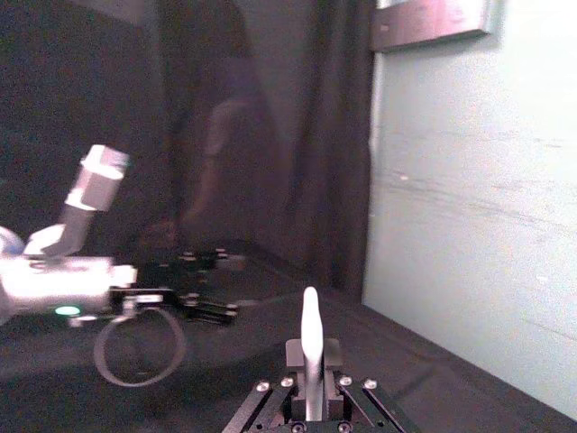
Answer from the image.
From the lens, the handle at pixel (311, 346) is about 14.6 cm away.
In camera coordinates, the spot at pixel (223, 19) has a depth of 74.8 cm.
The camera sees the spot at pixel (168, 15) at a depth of 70.4 cm.
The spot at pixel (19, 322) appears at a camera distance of 51.5 cm.
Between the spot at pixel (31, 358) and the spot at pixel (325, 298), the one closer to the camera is the spot at pixel (31, 358).
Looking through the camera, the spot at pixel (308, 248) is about 96.8 cm away.
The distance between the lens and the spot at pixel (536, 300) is 65.5 cm.
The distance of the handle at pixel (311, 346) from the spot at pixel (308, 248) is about 82.4 cm.
